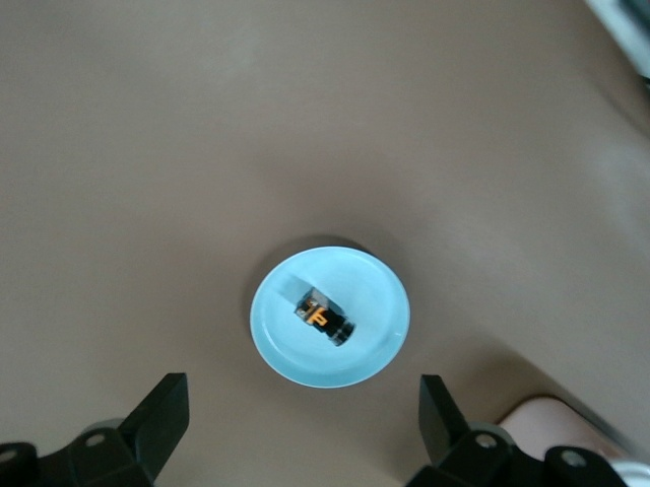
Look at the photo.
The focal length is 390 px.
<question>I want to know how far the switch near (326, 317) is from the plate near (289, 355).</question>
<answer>About 0.089 m.</answer>
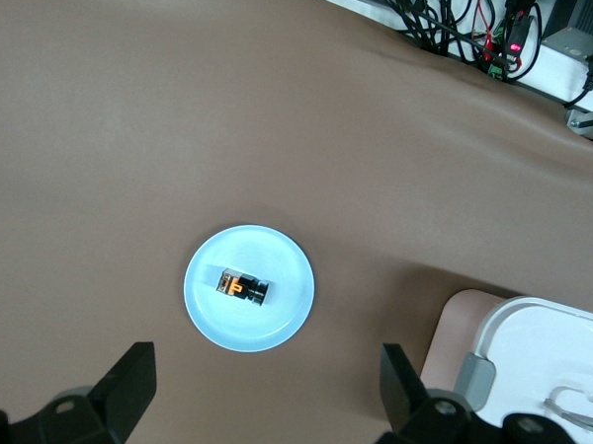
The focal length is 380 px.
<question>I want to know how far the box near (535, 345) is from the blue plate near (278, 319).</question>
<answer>About 0.331 m.</answer>
